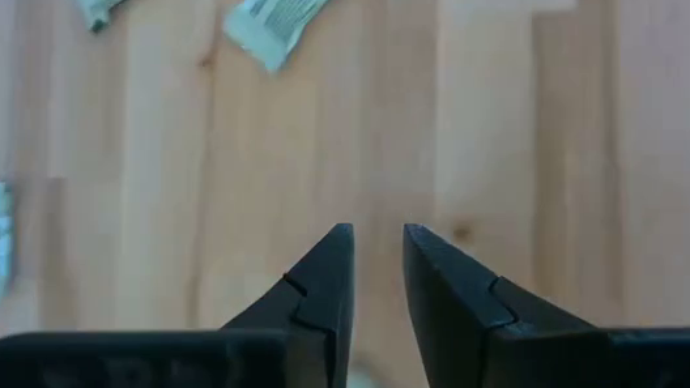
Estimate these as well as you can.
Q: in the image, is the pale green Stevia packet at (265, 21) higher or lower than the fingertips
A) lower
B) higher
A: B
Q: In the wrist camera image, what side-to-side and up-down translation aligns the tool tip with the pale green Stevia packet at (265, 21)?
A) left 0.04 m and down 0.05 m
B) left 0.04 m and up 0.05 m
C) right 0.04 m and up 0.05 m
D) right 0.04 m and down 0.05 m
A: B
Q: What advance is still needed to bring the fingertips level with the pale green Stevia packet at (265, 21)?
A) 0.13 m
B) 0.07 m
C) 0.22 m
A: B
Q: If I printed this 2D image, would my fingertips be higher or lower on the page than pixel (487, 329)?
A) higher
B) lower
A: A
